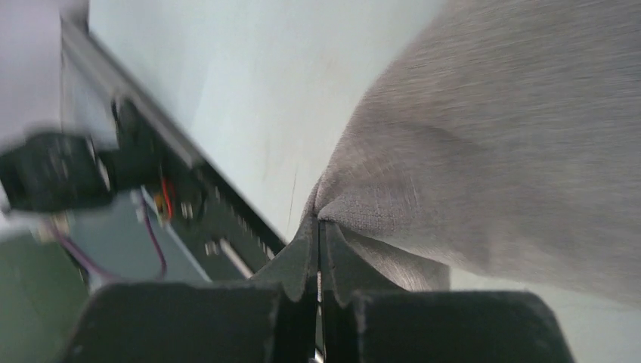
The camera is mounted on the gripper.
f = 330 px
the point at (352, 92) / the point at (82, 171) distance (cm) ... 28.3
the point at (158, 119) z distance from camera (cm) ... 39.8
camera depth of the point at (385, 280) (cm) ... 7.8
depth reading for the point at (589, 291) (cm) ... 18.3
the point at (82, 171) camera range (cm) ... 32.5
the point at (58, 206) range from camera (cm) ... 31.5
